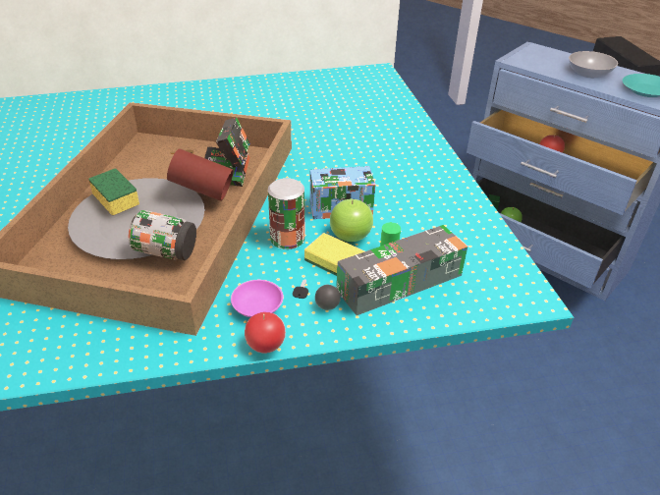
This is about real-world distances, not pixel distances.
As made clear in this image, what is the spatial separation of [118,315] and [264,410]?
3.123 feet

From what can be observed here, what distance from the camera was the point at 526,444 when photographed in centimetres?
179.9

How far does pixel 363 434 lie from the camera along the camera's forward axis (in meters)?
1.80

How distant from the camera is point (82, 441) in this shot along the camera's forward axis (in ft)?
5.75

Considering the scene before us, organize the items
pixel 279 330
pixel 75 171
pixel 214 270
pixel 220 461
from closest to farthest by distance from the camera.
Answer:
pixel 279 330 < pixel 214 270 < pixel 75 171 < pixel 220 461

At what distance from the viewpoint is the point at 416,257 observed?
3.414 feet

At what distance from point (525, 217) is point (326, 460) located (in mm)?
1202

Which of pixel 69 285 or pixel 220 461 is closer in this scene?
pixel 69 285

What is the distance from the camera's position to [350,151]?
4.699 ft

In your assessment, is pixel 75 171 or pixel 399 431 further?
pixel 399 431

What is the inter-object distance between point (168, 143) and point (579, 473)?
55.23 inches

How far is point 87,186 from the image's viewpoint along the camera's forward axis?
129.8cm

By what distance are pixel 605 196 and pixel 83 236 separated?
1511mm

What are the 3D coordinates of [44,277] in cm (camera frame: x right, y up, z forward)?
(-46.5, -4.9, 97.7)

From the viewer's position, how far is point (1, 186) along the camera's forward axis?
130.2 centimetres

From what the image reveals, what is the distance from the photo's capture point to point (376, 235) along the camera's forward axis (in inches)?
47.09

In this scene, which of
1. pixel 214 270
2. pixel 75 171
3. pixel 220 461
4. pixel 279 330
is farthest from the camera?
pixel 220 461

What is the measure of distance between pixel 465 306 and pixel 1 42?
133.4 centimetres

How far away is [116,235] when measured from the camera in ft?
3.83

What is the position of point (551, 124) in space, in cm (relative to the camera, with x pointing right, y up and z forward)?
(72.2, 40.3, 206.8)

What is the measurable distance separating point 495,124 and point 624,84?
42.3 centimetres

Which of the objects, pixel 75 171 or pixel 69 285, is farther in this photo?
pixel 75 171

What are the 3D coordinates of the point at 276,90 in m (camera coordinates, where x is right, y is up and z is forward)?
(-0.146, 0.426, 1.672)
